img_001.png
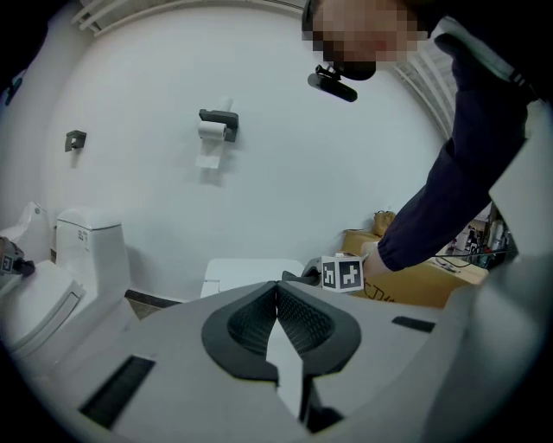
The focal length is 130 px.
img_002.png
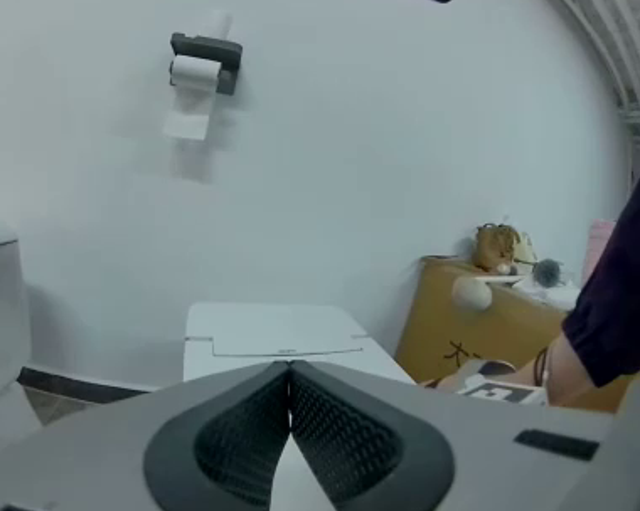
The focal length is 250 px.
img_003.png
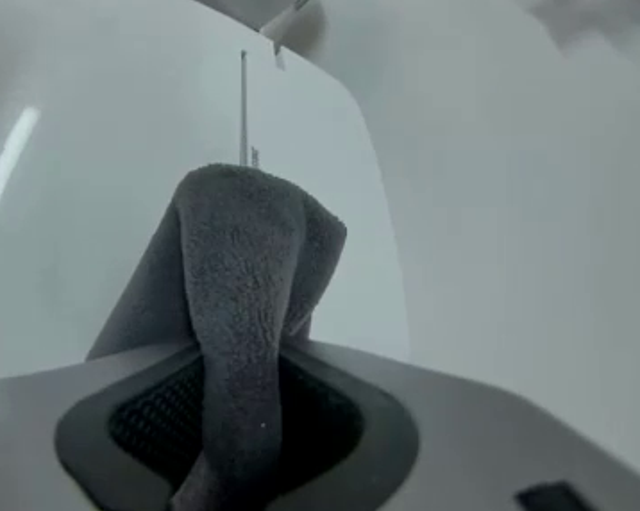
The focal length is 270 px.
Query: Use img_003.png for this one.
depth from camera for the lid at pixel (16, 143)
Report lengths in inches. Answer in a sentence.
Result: The depth is 2.7 inches.
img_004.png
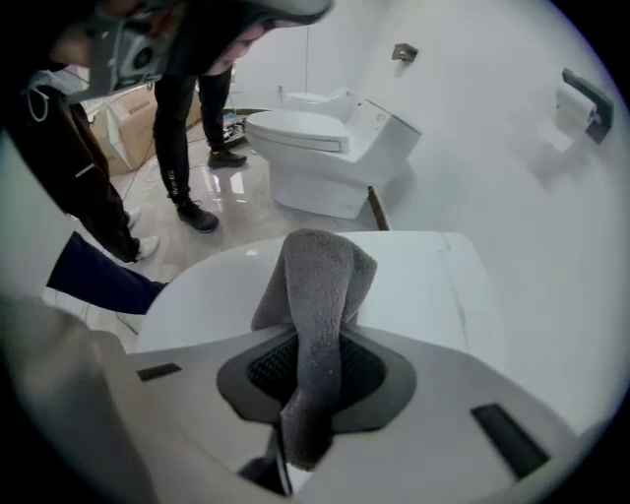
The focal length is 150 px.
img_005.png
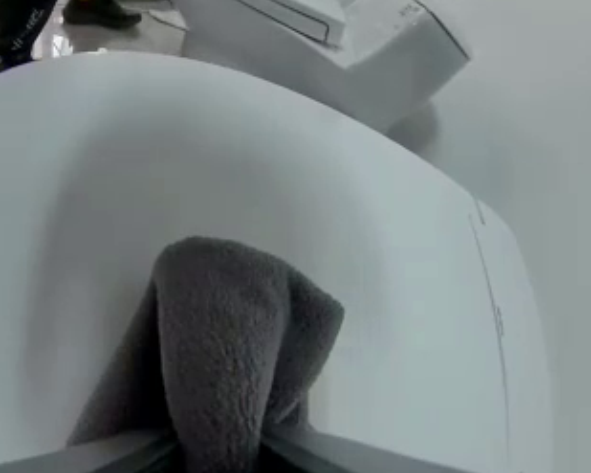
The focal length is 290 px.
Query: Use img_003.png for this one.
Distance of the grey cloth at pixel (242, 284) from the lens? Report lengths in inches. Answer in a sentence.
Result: It's 3.7 inches away.
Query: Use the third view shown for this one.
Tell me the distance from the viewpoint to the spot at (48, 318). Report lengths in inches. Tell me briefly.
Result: 3.0 inches.
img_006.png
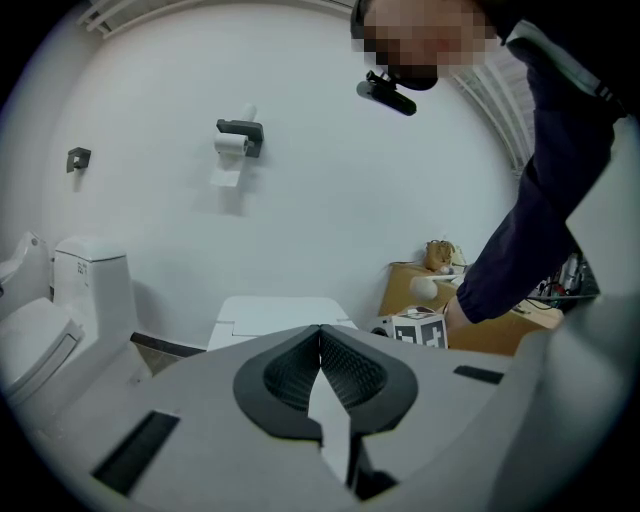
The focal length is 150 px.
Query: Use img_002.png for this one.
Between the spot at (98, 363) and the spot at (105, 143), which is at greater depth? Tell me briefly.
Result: Farther: the spot at (98, 363)
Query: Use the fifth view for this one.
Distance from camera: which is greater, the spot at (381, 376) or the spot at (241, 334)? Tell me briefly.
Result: The spot at (381, 376), I'd say.
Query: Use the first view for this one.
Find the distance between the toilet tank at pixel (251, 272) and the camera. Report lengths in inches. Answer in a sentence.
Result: That's 18.2 inches.
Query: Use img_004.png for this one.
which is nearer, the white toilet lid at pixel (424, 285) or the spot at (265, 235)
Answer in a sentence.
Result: The white toilet lid at pixel (424, 285) is closer.
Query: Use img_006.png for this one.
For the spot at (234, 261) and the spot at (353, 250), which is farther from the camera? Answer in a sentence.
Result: The spot at (353, 250) is further away.
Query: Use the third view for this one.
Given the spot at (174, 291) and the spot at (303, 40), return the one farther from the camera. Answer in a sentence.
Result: The spot at (303, 40) is the more distant one.
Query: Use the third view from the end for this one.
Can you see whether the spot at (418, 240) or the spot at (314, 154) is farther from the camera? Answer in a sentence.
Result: I think the spot at (314, 154).
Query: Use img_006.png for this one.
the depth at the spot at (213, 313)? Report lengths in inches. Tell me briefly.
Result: Looks like 22.5 inches.
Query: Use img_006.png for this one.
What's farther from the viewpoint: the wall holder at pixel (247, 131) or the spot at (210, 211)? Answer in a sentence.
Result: The spot at (210, 211) is further.
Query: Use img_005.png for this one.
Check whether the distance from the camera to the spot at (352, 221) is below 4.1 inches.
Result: No
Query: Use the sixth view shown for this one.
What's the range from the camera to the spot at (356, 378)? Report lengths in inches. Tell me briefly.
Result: 2.7 inches from the camera.
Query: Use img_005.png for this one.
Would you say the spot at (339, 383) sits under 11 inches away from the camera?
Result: Yes
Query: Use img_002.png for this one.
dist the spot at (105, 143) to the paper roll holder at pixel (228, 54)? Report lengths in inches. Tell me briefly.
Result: Around 14.7 inches, point to point.
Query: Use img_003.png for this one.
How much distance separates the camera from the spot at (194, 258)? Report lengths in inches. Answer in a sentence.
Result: The spot at (194, 258) sits about 3.6 inches away.
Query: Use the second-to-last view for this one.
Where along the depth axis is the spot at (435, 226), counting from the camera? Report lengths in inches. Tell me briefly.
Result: Maybe 11.3 inches.
